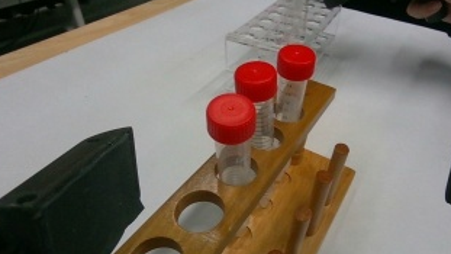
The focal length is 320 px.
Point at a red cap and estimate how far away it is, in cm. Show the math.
Position in the image: (231, 111)
Opposite edges: (230, 93), (230, 144)
Span in pixels = 144 - 93 = 51 px
Physical span ~ 2.2 cm
Depth = focal length * physical span / span in pixels = 320 * 2.2 / 51 = 13.8 cm
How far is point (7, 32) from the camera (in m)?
1.71
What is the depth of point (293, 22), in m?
0.36
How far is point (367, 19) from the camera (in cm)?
55.4
